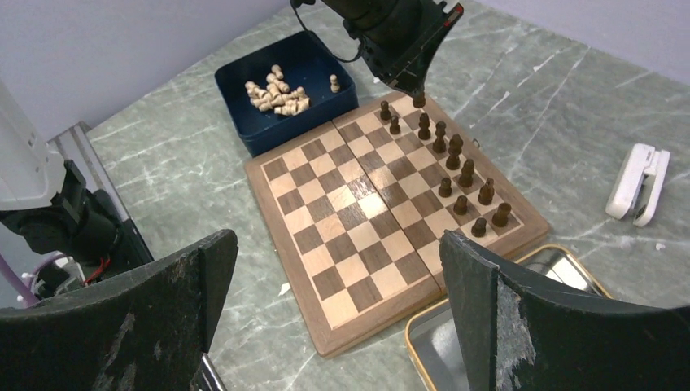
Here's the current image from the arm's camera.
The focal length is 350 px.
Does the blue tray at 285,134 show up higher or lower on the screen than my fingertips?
Higher
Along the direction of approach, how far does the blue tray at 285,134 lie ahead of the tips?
0.312m
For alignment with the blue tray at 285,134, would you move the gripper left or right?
Left
